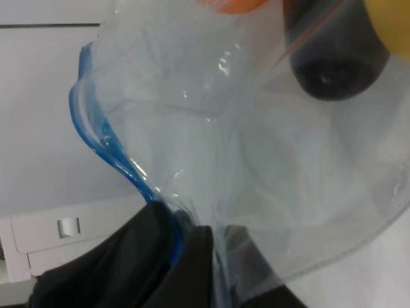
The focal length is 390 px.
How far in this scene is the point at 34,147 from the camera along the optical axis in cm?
86.0

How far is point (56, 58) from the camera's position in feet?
2.358

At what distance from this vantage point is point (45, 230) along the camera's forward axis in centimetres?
138.9

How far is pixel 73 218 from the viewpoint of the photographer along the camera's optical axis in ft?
4.528

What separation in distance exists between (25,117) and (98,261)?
2.514 feet

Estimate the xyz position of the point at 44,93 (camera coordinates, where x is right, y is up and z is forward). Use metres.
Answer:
(-0.315, 0.119, 0.765)

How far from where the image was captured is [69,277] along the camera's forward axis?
3.63 inches

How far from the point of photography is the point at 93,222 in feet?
4.694

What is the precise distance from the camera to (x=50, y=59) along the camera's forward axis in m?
0.719

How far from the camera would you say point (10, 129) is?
31.88 inches

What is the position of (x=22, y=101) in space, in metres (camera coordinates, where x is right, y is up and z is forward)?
(-0.359, 0.104, 0.768)
